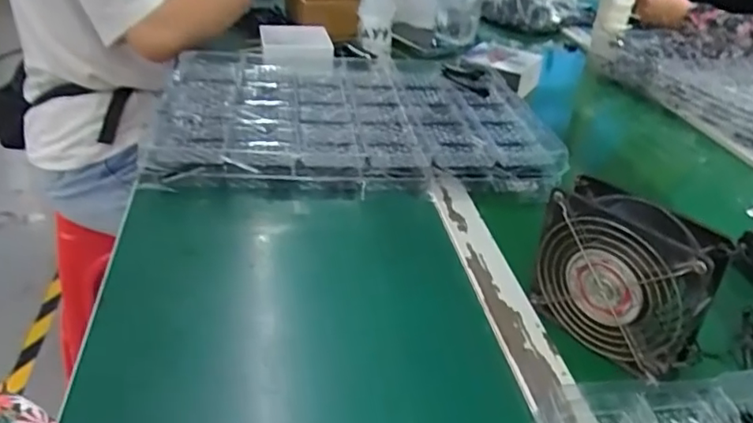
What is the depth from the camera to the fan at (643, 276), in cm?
43.4
